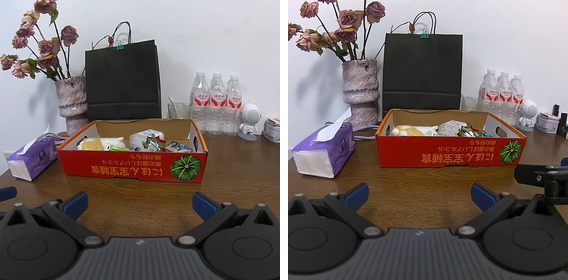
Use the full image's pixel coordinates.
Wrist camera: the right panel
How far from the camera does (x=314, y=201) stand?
78 millimetres

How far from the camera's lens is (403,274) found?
35mm

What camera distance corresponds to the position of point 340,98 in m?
0.590

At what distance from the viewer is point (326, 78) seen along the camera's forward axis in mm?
552

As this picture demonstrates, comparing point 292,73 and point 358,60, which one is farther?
point 292,73

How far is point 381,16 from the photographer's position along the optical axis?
0.349m

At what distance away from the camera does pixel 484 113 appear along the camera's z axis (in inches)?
20.44

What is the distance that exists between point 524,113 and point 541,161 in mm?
308

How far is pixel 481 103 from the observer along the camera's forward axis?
587 mm

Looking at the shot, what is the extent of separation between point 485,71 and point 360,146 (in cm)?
53.7

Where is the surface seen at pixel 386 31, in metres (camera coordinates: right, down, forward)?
(-0.151, -0.419, 0.498)

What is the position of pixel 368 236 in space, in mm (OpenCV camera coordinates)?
(-24, 39, 53)

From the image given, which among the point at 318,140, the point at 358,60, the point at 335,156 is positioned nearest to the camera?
the point at 318,140

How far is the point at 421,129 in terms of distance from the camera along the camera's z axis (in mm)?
390

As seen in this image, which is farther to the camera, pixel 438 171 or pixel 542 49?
pixel 542 49

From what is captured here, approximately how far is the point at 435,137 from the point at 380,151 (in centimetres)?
10.8

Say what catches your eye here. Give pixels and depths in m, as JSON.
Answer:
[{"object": "red cardboard box", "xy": [449, 153], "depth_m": 0.313}, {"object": "white packet", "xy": [448, 129], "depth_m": 0.441}, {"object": "yellow-and-white plush toy", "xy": [408, 130], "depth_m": 0.323}, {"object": "wooden table", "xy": [421, 178], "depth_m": 0.292}, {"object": "purple tissue pack", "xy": [324, 153], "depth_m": 0.243}]

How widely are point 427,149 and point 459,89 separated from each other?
0.898ft
